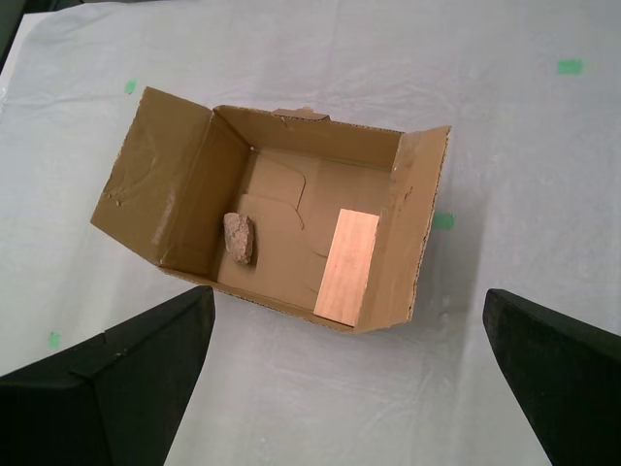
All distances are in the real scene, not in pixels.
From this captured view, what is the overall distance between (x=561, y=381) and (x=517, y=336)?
1.5 cm

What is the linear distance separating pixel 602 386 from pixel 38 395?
90mm

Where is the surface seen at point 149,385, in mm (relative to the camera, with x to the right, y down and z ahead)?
(-33, 29, 73)

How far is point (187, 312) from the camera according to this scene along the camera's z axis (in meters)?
0.088

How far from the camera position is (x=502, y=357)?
0.097 m

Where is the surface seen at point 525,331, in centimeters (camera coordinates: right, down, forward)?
(4.8, 2.2, 8.8)

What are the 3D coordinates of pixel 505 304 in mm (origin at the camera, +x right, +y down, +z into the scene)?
(47, 18, 95)

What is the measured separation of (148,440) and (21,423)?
1.31 inches

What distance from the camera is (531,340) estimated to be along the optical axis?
0.282 feet

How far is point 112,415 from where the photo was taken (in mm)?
62

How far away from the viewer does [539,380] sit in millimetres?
84

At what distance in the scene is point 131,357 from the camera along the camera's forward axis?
6.7 cm

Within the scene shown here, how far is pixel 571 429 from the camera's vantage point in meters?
0.075

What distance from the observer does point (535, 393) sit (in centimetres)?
8.5

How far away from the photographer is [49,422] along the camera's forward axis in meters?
0.050
